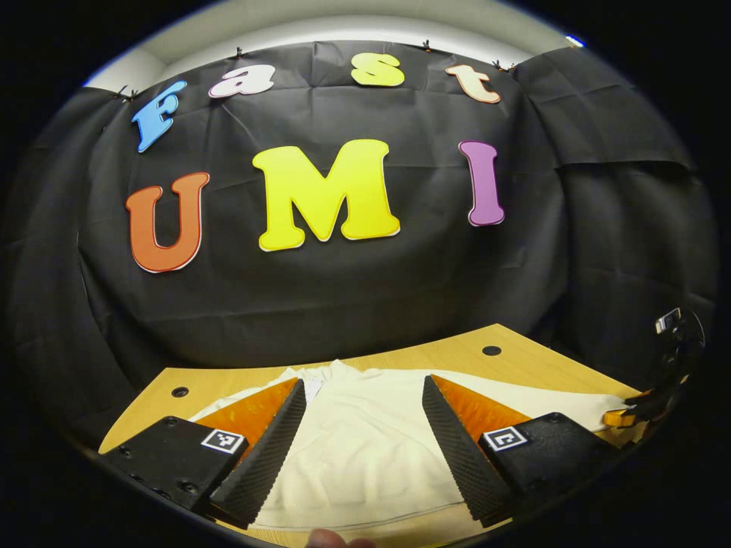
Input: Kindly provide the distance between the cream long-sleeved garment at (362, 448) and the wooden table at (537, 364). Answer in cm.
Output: About 45.4 centimeters.
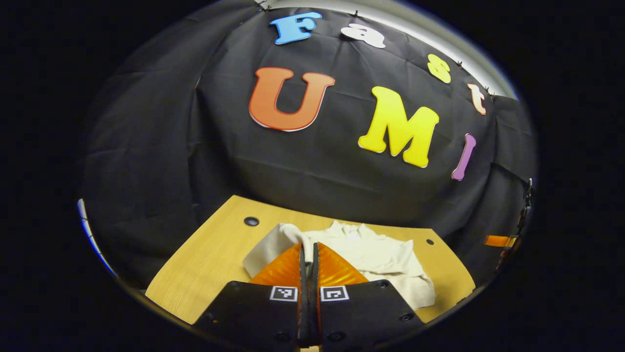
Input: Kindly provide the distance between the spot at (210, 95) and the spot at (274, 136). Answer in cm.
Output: About 35.1 centimeters.
